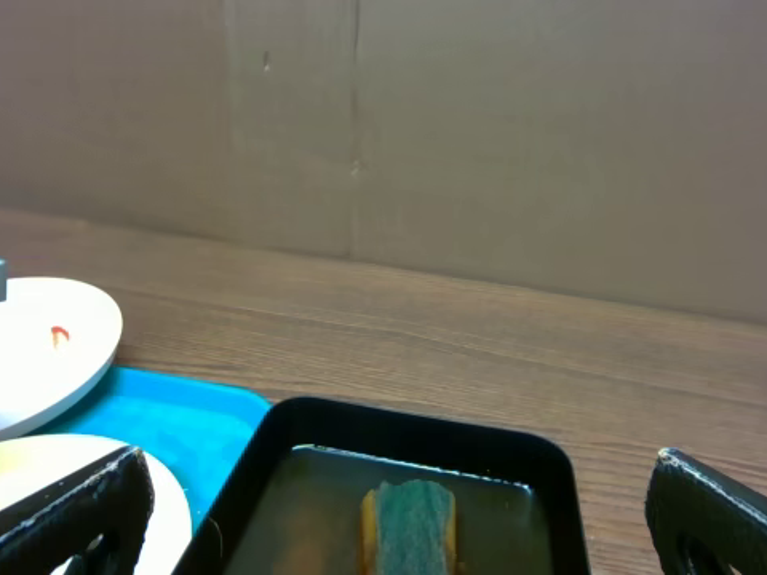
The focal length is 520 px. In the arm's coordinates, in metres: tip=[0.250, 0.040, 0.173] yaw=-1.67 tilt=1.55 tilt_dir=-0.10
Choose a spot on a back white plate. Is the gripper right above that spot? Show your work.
Back white plate: at (0, 360)
Where the gripper would land: below the image
Offset right in the image: about -0.294 m
Offset up in the image: about 0.261 m
Image right, in the arm's axes = (cos(yaw), sin(yaw)) = (cos(-1.67), sin(-1.67)) = (-0.099, -0.995)
Image up, in the arm's axes = (-sin(yaw), cos(yaw)) = (0.995, -0.099)
Move = offset right * image right + offset up * image up = -0.294 * (-0.099, -0.995) + 0.261 * (0.995, -0.099) = (0.289, 0.267) m
New position = tip + move = (0.250, 0.040) + (0.289, 0.267) = (0.539, 0.307) m
Distance to move = sqrt(0.289^2 + 0.267^2) = 0.393 m
Lined up (within 0.02 m)? 0.393 >= 0.02, so no
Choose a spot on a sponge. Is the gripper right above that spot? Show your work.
Sponge: at (409, 527)
Where the gripper would land: below the image
Offset right in the image: about 0.019 m
Offset up in the image: about 0.112 m
Image right, in the arm's axes = (cos(yaw), sin(yaw)) = (cos(-1.67), sin(-1.67)) = (-0.099, -0.995)
Image up, in the arm's axes = (-sin(yaw), cos(yaw)) = (0.995, -0.099)
Move = offset right * image right + offset up * image up = 0.019 * (-0.099, -0.995) + 0.112 * (0.995, -0.099) = (0.110, -0.030) m
New position = tip + move = (0.250, 0.040) + (0.110, -0.030) = (0.360, 0.010) m
Distance to move = sqrt(0.110^2 + (-0.030)^2) = 0.114 m
Lined up (within 0.02 m)? 0.114 >= 0.02, so no
